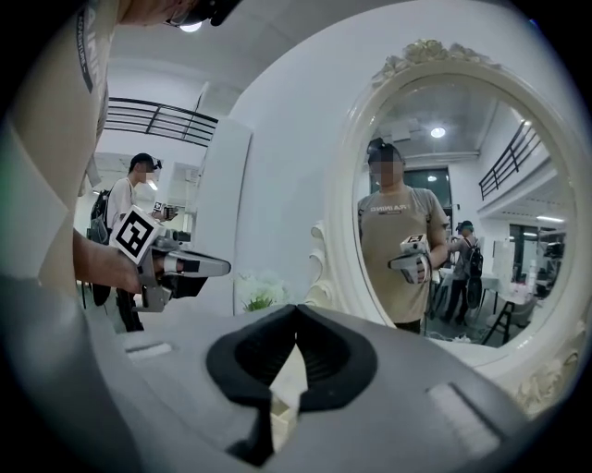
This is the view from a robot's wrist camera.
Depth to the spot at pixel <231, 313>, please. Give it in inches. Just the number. 34
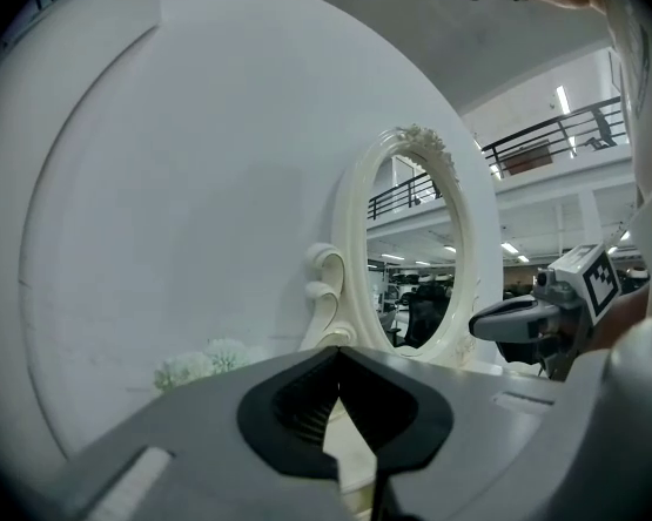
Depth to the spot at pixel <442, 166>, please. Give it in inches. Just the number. 19
